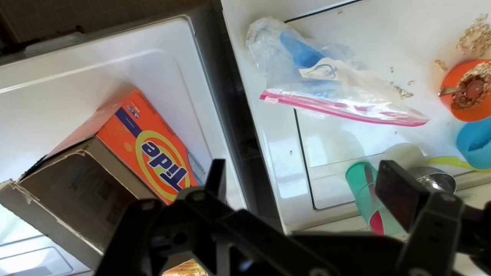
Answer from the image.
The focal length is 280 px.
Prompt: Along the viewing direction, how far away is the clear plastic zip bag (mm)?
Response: 336 mm

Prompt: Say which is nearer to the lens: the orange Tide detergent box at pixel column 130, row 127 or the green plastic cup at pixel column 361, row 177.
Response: The orange Tide detergent box

